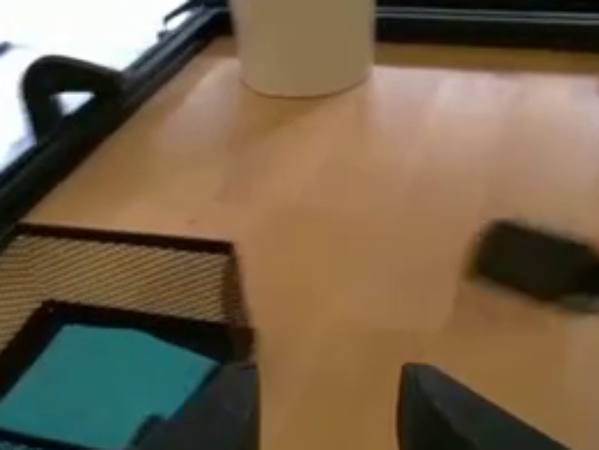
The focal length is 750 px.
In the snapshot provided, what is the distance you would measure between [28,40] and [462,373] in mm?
3089

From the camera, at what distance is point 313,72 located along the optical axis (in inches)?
19.66

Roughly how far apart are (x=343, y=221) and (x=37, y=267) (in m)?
0.15

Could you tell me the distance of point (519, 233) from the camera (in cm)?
24.0

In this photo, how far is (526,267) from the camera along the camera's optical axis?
231 millimetres

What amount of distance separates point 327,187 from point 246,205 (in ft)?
0.15

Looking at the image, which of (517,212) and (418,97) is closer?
(517,212)

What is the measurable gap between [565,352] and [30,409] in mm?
212

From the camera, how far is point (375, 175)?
0.42 m

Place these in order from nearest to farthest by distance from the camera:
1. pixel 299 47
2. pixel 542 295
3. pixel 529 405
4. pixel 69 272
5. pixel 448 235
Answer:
1. pixel 542 295
2. pixel 529 405
3. pixel 69 272
4. pixel 448 235
5. pixel 299 47

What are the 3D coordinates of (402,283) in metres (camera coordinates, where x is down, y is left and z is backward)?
(0.027, -0.047, -0.344)

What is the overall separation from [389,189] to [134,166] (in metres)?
0.15

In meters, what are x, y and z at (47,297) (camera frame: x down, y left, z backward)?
(0.033, 0.114, -0.328)

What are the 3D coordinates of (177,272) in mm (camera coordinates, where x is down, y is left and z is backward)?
(19, 50, -301)

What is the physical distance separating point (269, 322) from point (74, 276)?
0.287 ft

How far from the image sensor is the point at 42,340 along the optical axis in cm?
31.0

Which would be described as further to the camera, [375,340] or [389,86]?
[389,86]

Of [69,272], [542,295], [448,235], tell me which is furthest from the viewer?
[448,235]

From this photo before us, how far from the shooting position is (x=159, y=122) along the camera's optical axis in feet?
1.62

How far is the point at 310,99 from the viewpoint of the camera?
1.665 ft

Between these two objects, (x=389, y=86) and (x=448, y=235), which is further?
(x=389, y=86)

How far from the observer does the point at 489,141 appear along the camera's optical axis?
44.4 cm

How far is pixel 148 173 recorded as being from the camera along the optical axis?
1.449 feet
